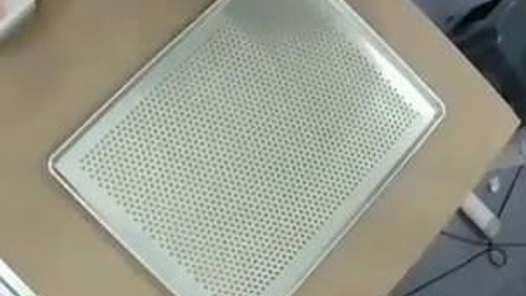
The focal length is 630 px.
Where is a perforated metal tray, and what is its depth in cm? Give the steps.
Pixel: (234, 160)
Edge pixels: (140, 258), (370, 28)
Apparent size = √((370 - 140)² + (258 - 28)²) = 325 px
Actual size ≈ 40.4 cm
Depth = focal length · actual size / apparent size = 630 · 40.4 / 325 = 78.3 cm
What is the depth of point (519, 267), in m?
1.700
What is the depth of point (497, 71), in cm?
139.1
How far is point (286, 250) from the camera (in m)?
0.725
